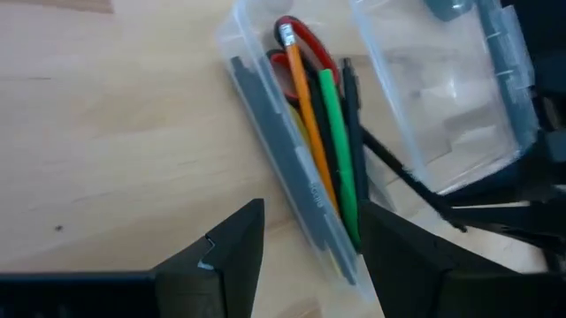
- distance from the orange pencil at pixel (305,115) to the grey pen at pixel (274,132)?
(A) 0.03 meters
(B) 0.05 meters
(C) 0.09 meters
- (A) 0.03 meters
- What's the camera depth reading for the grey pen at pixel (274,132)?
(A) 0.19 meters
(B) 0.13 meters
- (A) 0.19 meters
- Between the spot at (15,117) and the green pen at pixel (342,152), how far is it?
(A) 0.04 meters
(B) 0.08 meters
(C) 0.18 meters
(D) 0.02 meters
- (C) 0.18 meters
